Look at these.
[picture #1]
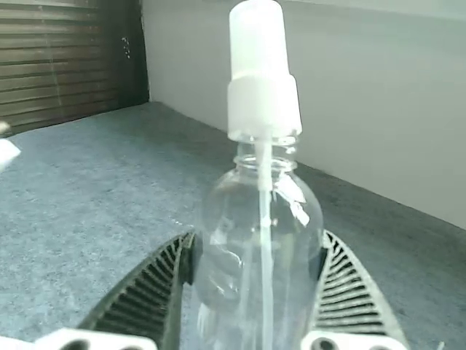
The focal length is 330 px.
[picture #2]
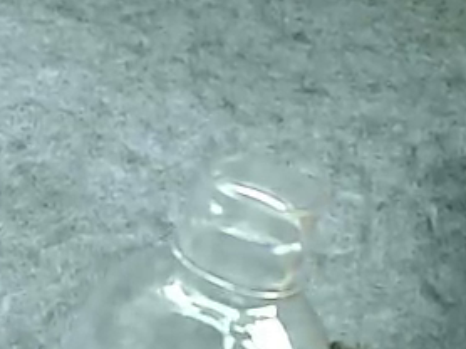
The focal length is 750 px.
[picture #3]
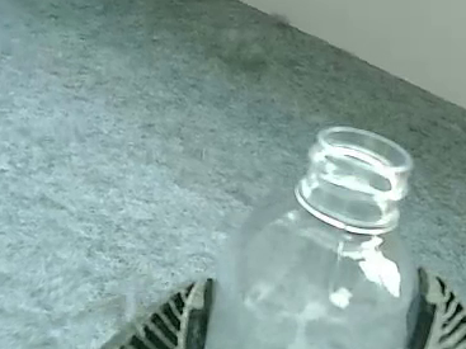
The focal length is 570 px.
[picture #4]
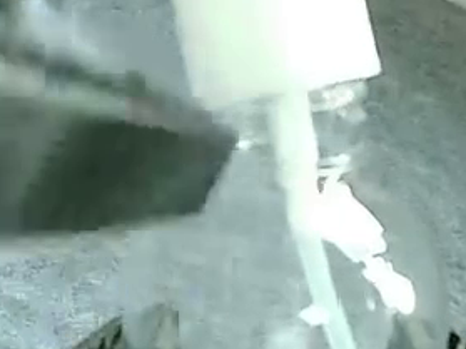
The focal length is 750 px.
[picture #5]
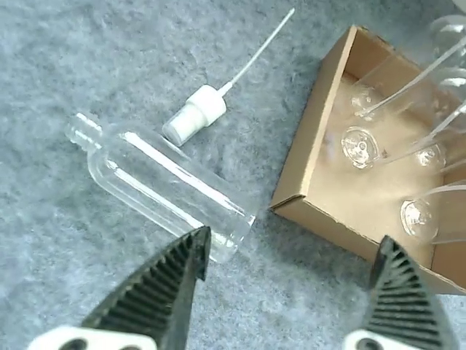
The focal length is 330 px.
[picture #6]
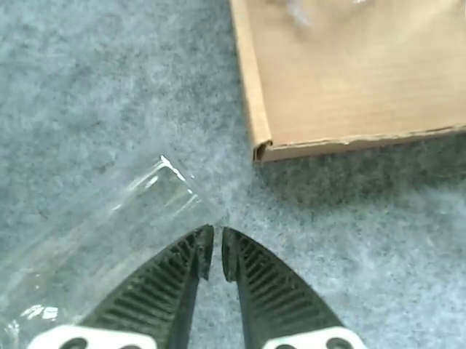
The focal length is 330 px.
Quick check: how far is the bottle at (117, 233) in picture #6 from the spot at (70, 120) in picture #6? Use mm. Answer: Around 56 mm.
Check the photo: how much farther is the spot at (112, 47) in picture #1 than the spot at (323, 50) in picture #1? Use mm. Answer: Around 235 mm.
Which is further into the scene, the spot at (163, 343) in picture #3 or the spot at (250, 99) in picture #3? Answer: The spot at (250, 99) in picture #3.
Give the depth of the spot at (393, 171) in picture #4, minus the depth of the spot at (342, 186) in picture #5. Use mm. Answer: 68 mm.
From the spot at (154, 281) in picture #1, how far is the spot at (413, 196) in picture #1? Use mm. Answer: Around 450 mm.
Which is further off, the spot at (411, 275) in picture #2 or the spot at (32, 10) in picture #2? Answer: The spot at (32, 10) in picture #2.
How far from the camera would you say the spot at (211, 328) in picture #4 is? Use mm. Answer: Around 94 mm.
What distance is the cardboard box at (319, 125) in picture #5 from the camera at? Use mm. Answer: Around 211 mm.
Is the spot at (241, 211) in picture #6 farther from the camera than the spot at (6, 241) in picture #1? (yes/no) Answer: No.
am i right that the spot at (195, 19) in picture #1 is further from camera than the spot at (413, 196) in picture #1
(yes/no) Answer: Yes.
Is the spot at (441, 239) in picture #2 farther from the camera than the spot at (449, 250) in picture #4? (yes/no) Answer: No.
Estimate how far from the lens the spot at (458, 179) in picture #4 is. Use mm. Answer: Around 325 mm.
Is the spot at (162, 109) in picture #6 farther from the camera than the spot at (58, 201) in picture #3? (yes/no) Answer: No.
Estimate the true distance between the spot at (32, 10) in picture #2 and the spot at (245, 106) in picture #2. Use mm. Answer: Around 87 mm.
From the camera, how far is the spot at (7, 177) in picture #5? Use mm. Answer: Around 180 mm.
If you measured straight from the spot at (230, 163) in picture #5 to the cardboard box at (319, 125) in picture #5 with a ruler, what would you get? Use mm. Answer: Around 65 mm.
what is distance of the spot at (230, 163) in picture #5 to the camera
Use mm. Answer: Around 227 mm.
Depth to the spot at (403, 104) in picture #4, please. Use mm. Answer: Around 363 mm.
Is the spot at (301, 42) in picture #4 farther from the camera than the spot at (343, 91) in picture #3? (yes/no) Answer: No.
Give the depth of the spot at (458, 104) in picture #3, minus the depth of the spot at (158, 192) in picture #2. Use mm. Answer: 207 mm.
